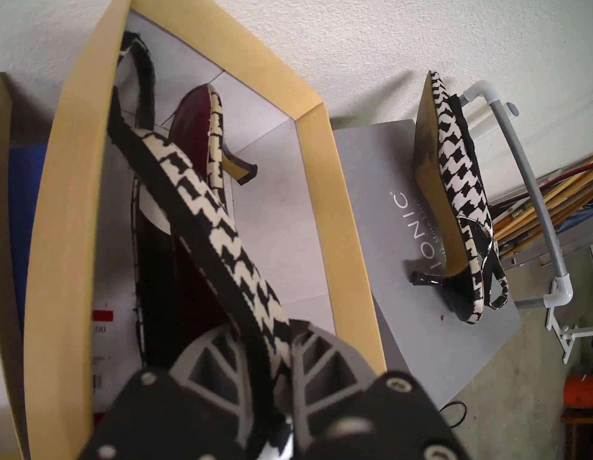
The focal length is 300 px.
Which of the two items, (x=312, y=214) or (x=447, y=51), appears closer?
(x=312, y=214)

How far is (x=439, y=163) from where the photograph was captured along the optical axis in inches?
10.08

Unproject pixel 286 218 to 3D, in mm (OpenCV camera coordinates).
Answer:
(-6, -8, 201)

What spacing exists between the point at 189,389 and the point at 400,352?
0.215m

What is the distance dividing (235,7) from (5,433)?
343 millimetres

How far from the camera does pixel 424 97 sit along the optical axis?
1.021 ft

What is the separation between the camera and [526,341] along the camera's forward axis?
6.531 ft

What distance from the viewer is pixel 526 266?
222.0 cm

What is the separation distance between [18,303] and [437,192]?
343mm

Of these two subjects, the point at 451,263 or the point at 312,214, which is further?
the point at 451,263

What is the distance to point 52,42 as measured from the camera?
0.594ft

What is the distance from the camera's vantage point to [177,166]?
111 millimetres

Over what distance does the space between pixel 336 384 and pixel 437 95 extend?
29.2cm

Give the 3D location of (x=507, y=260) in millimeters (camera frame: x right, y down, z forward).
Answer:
(1373, 187, 1842)

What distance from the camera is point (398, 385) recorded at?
7.3 centimetres

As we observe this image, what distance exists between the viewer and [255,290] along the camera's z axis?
9.8 cm

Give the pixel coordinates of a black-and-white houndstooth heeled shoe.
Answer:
(220, 211)

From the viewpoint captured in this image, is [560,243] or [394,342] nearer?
[394,342]
